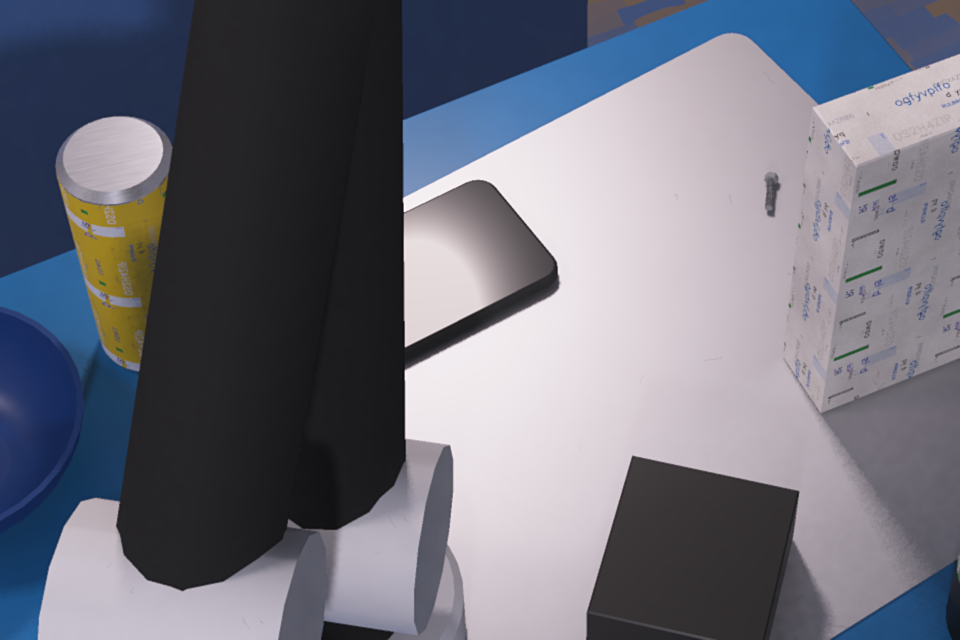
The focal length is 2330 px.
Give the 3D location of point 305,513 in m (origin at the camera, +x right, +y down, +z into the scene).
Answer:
(-0.070, 0.077, 0.929)

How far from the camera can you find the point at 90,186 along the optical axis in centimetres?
103.5

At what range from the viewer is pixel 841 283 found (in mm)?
1032

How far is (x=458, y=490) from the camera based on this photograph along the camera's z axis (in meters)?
1.09

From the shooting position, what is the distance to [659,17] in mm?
2178

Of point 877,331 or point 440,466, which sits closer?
point 440,466

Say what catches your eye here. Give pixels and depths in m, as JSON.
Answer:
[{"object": "can", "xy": [116, 222], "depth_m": 1.043}]

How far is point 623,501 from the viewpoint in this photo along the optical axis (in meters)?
1.04

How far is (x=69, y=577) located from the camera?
830 millimetres

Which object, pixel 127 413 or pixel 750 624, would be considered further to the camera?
pixel 127 413

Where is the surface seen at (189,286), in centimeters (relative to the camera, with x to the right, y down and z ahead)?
(-9.9, -1.1, 79.5)

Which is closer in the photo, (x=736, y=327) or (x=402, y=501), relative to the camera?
(x=402, y=501)

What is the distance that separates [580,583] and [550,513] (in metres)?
0.04

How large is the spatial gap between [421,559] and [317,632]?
70mm

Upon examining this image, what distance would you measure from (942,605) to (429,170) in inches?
13.95

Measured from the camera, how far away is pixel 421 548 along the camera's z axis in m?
0.94

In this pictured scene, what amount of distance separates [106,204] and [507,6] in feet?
2.18

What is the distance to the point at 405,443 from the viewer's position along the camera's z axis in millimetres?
940
